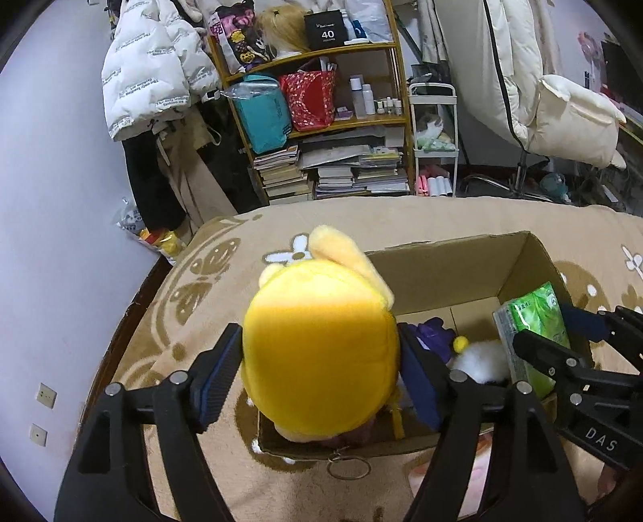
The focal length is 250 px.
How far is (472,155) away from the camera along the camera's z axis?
3.552ft

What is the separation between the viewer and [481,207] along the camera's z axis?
38.7cm

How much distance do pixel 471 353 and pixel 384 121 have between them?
0.953 meters

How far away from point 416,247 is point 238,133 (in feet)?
3.508

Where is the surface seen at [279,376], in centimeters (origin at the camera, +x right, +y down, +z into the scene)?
(-1.7, 4.9, 9.7)

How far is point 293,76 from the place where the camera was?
0.748 meters

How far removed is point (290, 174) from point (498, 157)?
1179 mm

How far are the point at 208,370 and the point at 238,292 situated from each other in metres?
0.287

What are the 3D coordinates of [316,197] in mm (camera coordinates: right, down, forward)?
(-6, -299, 1119)

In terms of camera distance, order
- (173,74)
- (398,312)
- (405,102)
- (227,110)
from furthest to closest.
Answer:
(227,110) > (405,102) > (173,74) > (398,312)

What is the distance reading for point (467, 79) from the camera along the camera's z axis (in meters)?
0.559

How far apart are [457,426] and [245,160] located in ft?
3.843

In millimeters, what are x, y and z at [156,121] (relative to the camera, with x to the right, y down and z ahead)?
(-565, -493, 624)

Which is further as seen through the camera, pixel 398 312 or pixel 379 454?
pixel 398 312

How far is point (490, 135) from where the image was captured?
38.39 inches

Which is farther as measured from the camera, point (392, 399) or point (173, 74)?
point (173, 74)

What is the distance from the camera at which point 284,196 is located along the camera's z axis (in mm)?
1112

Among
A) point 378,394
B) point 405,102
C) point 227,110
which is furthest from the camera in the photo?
point 227,110

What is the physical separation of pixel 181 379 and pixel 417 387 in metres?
0.084

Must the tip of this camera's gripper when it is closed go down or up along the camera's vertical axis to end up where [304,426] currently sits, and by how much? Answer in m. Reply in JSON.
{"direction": "down", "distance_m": 0.039}

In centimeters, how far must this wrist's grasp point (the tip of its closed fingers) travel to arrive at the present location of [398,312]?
16.0

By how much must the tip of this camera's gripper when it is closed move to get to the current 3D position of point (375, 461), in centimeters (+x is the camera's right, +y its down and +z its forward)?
(5.4, 15.3, 4.2)

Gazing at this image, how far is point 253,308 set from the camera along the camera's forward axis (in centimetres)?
10.5

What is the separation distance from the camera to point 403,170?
102.6cm

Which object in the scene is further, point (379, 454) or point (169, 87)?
point (169, 87)

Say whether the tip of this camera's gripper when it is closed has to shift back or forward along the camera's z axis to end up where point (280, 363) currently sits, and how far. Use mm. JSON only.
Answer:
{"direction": "back", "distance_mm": 34}

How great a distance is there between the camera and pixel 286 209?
502 mm
